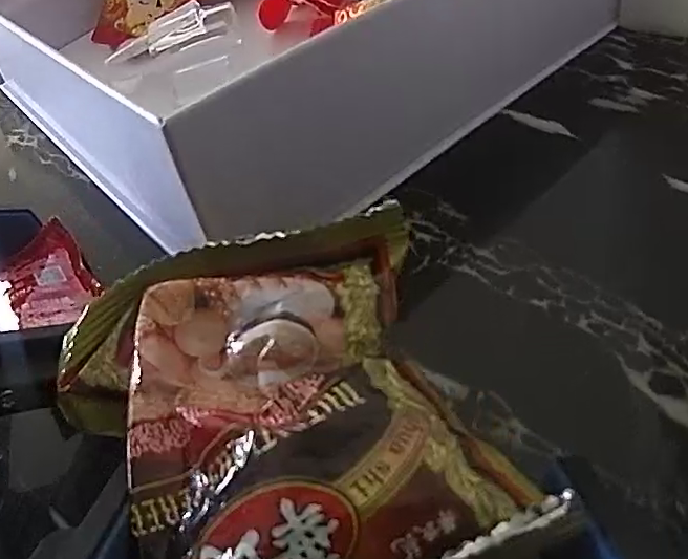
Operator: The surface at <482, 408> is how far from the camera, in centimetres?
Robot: Roughly 13.9 cm from the viewpoint.
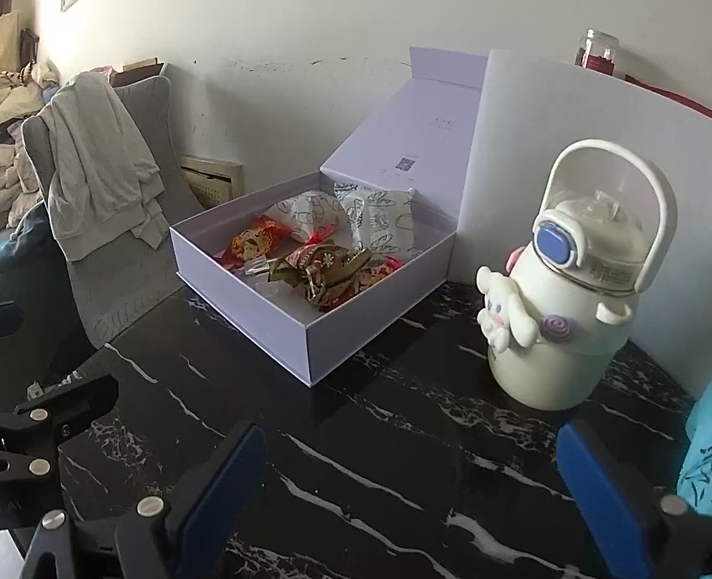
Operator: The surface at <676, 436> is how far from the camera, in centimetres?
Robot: Roughly 23.3 cm from the viewpoint.
